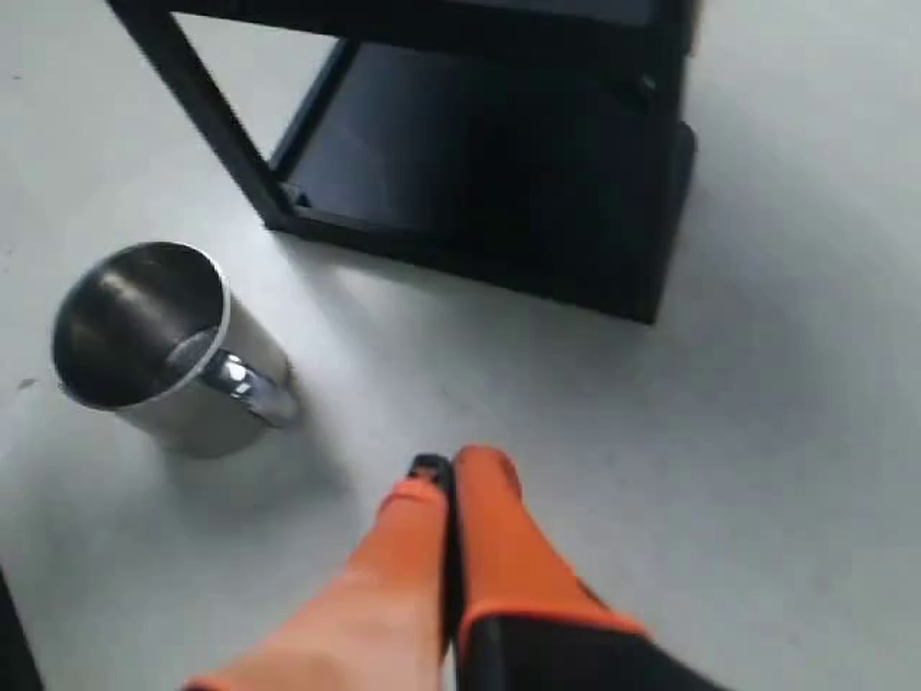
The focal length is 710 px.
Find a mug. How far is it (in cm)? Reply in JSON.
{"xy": [151, 347], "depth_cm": 37.9}
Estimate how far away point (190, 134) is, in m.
0.480
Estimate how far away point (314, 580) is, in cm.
32.2
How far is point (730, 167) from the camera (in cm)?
39.3
